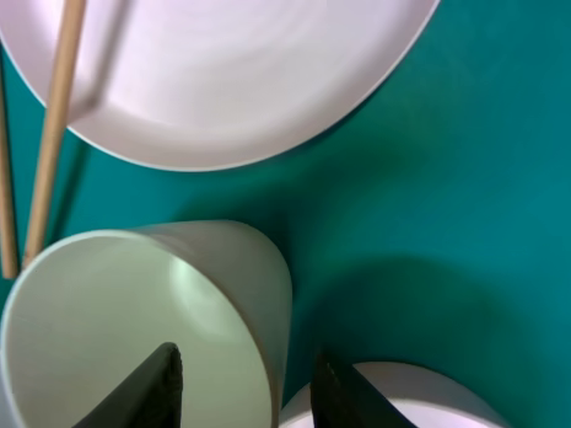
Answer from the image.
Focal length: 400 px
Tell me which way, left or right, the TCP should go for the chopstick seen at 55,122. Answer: left
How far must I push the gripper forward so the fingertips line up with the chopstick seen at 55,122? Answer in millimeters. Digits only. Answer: 88
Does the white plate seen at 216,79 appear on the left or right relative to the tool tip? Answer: left
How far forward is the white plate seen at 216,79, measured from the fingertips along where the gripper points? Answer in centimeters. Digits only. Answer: 10.0
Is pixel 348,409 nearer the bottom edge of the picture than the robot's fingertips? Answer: yes
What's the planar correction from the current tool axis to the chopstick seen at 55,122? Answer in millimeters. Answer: left by 76, up by 41
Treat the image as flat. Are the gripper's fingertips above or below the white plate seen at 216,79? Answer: below
